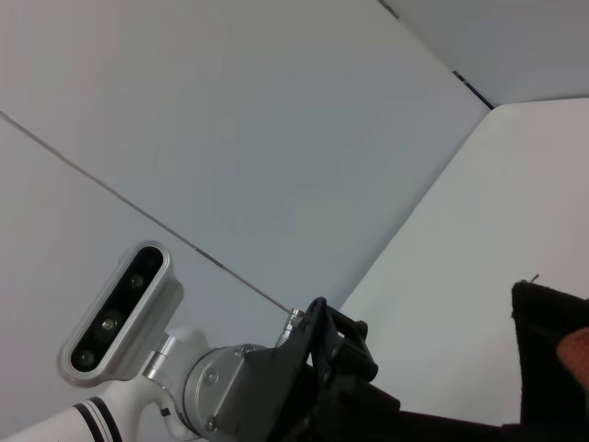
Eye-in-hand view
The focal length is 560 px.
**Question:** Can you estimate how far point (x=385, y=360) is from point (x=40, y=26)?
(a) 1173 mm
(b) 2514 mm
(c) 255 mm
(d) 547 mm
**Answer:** d

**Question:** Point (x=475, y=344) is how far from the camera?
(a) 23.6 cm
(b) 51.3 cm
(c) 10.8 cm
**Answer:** b

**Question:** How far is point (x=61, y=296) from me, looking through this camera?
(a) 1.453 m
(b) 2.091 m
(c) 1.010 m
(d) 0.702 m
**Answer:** d

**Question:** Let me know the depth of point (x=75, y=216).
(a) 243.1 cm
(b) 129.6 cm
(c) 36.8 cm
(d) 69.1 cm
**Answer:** d

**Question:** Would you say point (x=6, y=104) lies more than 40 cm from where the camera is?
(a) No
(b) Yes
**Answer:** b

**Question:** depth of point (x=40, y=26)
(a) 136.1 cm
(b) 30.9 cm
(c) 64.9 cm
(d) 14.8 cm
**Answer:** c

